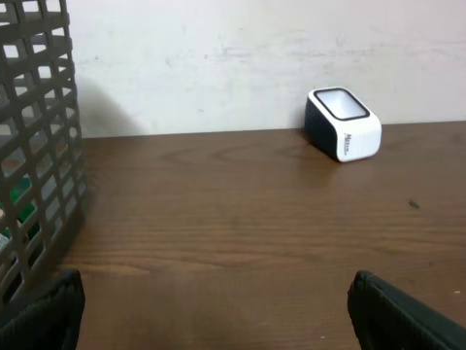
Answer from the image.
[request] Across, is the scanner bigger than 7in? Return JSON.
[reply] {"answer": false}
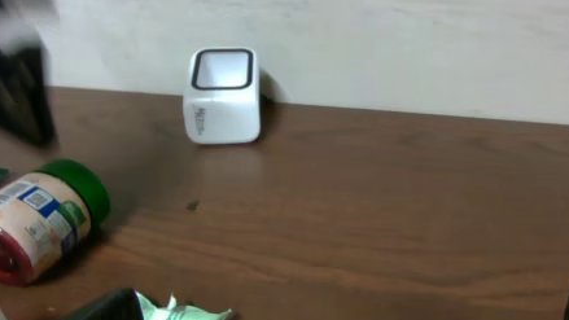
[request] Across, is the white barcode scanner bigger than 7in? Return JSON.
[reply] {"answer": false}
